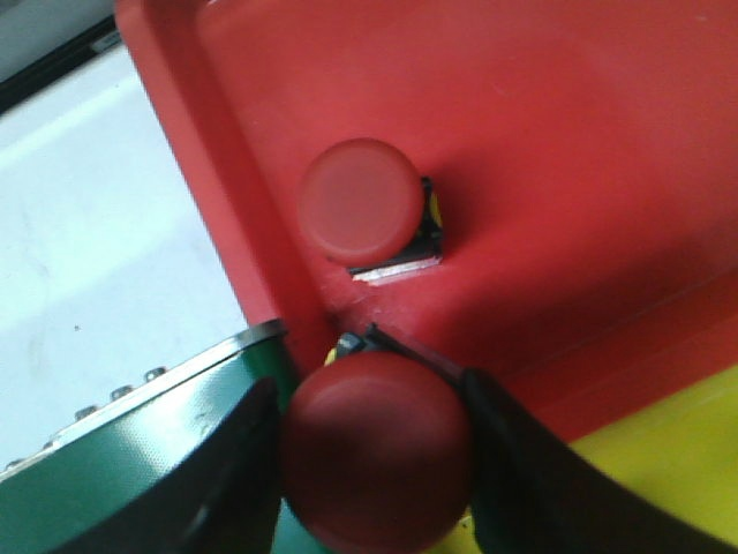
### Is the red button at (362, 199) too wide to fit in a gripper that opens to 3 in? (yes/no)
no

### For the red plastic tray at (570, 126) to end up at the red button, does it shift right or left?
left

